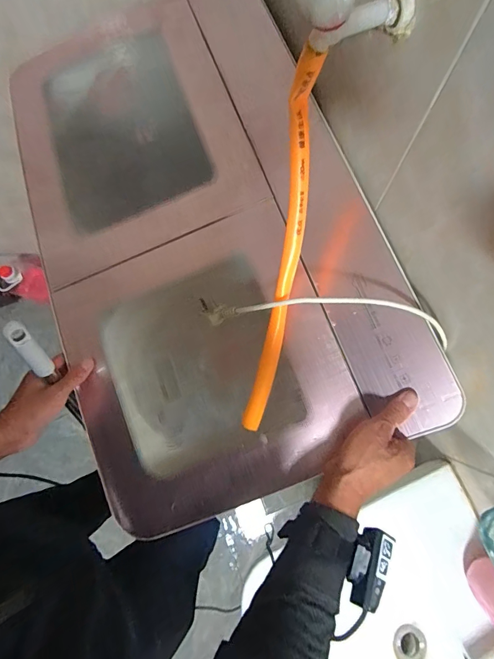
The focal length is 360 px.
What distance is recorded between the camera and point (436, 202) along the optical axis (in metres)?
0.364

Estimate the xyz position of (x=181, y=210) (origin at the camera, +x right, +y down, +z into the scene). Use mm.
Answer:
(-102, -194, 562)

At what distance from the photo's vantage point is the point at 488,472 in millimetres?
526

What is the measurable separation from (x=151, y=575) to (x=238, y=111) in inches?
33.82

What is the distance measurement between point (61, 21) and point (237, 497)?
3.124 ft

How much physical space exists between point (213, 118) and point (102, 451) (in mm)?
547

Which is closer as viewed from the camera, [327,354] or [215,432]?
[327,354]

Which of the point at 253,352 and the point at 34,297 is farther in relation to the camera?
the point at 34,297

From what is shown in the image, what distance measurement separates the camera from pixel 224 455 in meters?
0.528

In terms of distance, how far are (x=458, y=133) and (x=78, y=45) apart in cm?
72.5

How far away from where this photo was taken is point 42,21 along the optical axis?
689 mm

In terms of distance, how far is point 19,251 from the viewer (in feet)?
4.727

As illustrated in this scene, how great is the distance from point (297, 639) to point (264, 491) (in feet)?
0.523

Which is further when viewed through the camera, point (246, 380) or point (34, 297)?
point (34, 297)

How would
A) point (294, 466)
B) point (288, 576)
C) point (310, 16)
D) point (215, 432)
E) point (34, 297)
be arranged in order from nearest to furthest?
point (310, 16) < point (288, 576) < point (294, 466) < point (215, 432) < point (34, 297)

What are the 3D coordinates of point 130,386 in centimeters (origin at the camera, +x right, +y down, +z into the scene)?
(-17.8, 8.2, 59.6)

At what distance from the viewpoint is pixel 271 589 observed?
400mm

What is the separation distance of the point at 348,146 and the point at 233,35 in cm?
28.1

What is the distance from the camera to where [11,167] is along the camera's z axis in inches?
39.51

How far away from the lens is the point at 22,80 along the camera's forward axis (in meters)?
0.668

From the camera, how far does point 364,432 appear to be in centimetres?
43.0

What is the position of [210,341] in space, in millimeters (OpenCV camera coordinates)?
(-54, 13, 580)

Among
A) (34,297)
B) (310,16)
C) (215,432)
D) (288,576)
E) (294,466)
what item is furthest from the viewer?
(34,297)
